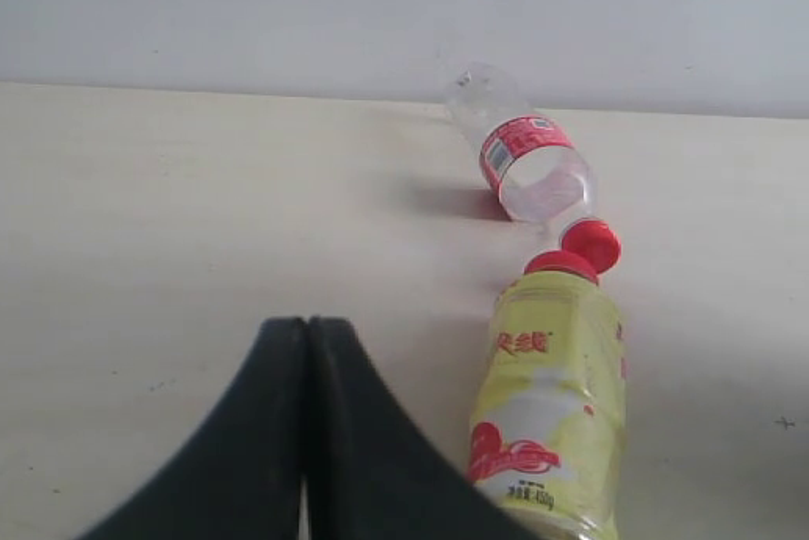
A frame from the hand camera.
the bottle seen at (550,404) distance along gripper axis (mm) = 158
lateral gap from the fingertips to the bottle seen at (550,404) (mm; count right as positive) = 96
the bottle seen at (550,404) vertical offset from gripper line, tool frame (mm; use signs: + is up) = -125
